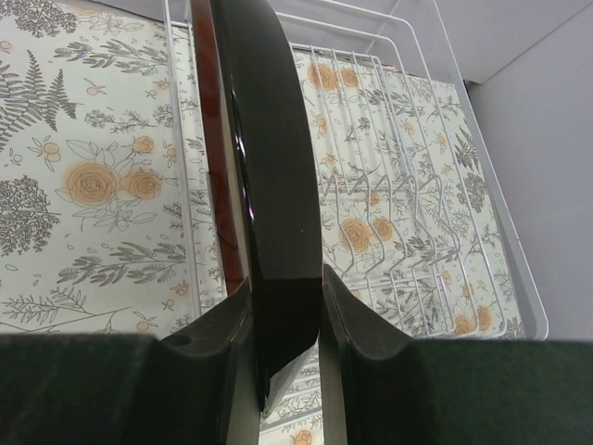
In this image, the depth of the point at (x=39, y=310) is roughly 26.9 cm.
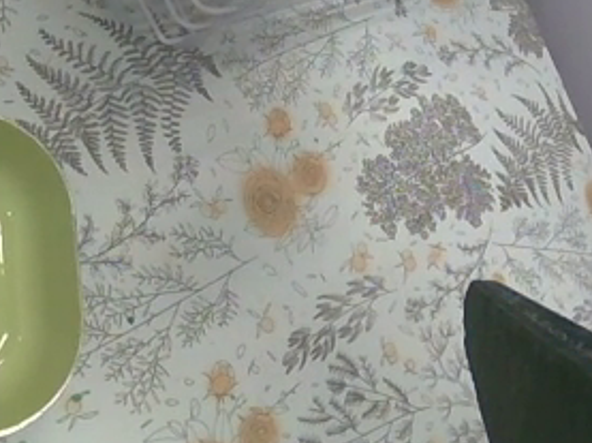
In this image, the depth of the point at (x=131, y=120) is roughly 47.9 cm.
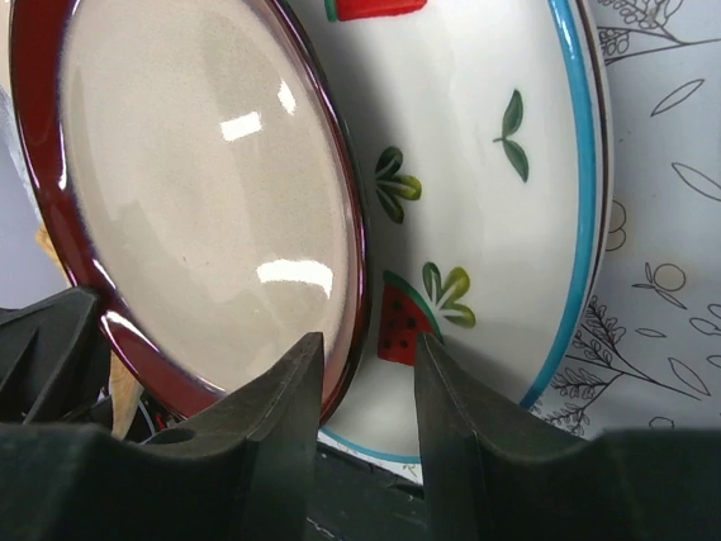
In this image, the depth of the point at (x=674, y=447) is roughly 3.3 cm.
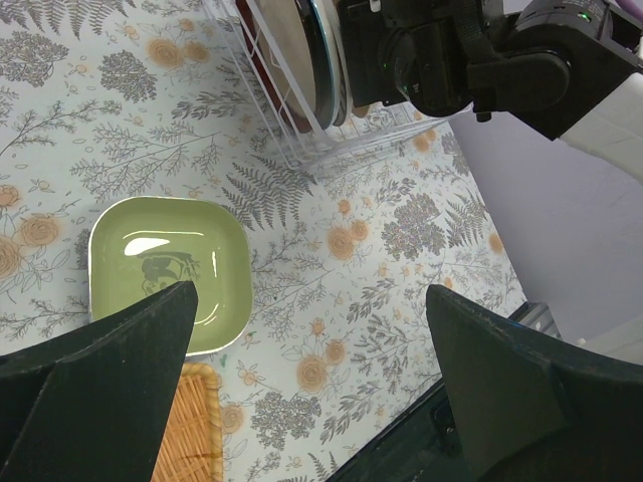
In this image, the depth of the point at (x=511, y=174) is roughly 73.5 cm.
